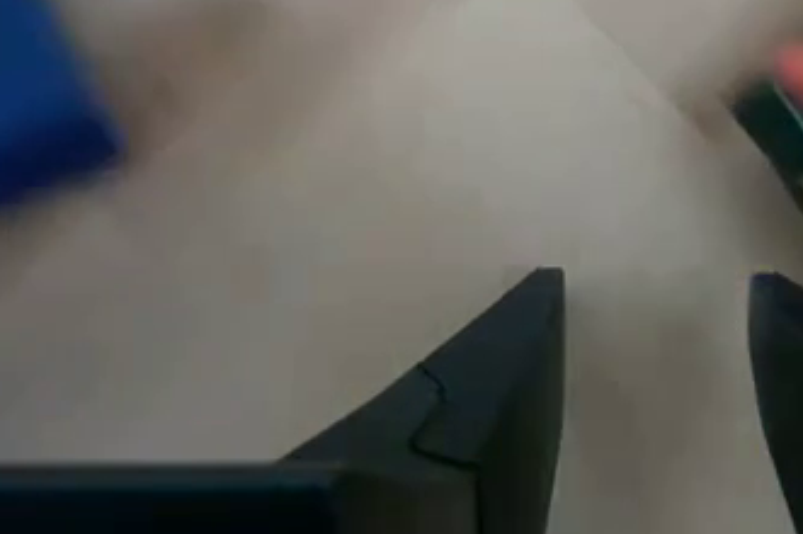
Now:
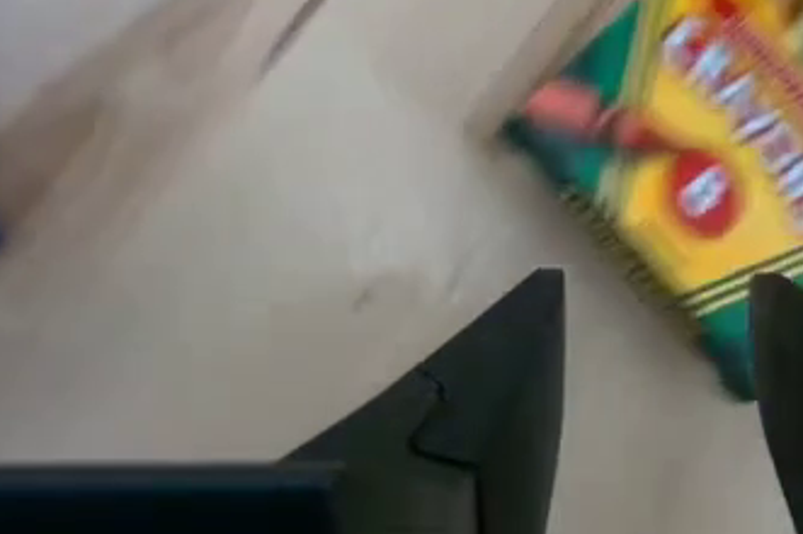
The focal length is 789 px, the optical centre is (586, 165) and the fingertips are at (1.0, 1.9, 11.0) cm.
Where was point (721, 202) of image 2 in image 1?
out of view
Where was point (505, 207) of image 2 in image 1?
[719, 198]
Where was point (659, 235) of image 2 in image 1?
out of view
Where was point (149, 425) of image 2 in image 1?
[264, 407]
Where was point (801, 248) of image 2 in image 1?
out of view
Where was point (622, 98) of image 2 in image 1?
out of view
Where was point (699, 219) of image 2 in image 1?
out of view
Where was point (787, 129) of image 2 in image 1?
out of view
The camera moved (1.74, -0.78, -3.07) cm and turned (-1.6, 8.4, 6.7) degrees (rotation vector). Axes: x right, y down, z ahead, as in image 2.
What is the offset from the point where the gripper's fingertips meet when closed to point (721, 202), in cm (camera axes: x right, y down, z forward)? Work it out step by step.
Same point in image 1: out of view, so can't triangulate
Depth by eye ≈ 16.3 cm
Right of the camera = (x − centre x) × depth ÷ focal length = (721 − 586) × 16.3 ÷ 789 = 2.8 cm
Down from the camera = (y − centre y) × depth ÷ focal length = (202 − 165) × 16.3 ÷ 789 = 0.8 cm
Offset = (right, down, depth) − fingertips = (2.8, 0.8, 16.3) − (1.0, 1.9, 11.0) = (1.8, -1.1, 5.3) cm
Is that point where the fingertips would close? no
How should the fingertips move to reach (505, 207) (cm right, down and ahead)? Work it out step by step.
Same point in image 1: (719, 198)
Lens distortion: small
With the camera's turn undone = (719, 198) rotated by (1.6, -8.4, -6.7) degrees = (604, 167)
Parallax in x = 604 − 505 = 99 px
Pixels from centre = 604 − 586 = 18 px
Depth = (focal length × move right − pixels from centre × move ahead) ÷ parallax = (789 × 1.74 − 18 × (-3.07)) ÷ 99 = (1372.86 − (-55.26)) ÷ 99 = 1428.12 ÷ 99 = 14.4 cm
Right of the camera = (x − centre x) × depth ÷ focal length = (505 − 586) × 14.4 ÷ 789 = -1.5 cm
Down from the camera = (y − centre y) × depth ÷ focal length = (207 − 165) × 14.4 ÷ 789 = 0.8 cm
Offset = (right, down, depth) − fingertips = (-1.5, 0.8, 14.4) − (1.0, 1.9, 11.0) = (-2.5, -1.1, 3.4) cm
Is that point where the fingertips would close? no
